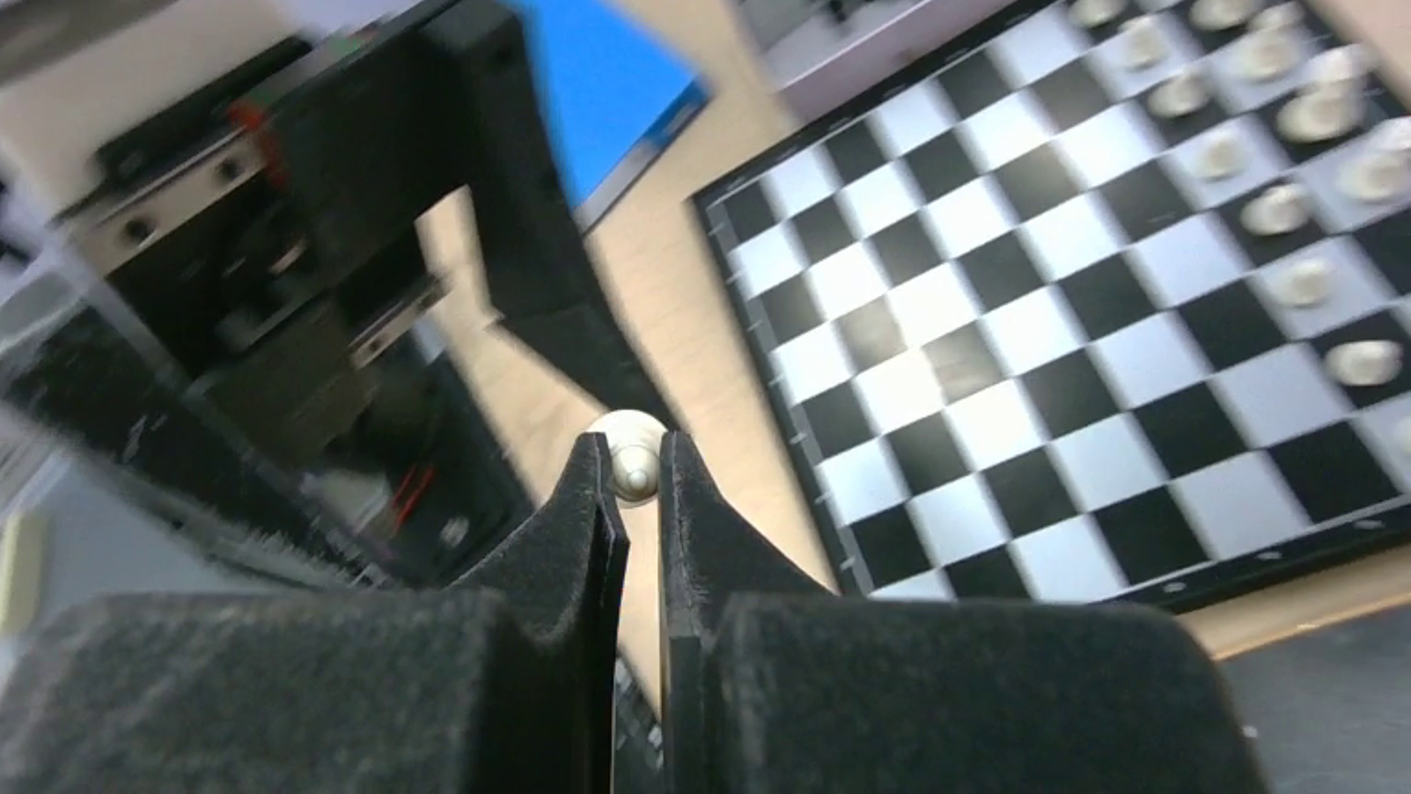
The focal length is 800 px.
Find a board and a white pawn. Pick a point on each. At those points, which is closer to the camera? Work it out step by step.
Board: pixel (1072, 427), depth: about 33.1 cm
White pawn: pixel (629, 427), depth: about 14.3 cm
Compare the depths: 14.3 < 33.1
Closer: white pawn
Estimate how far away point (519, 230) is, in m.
0.195
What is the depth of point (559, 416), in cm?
48.3
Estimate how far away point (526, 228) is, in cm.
19.4
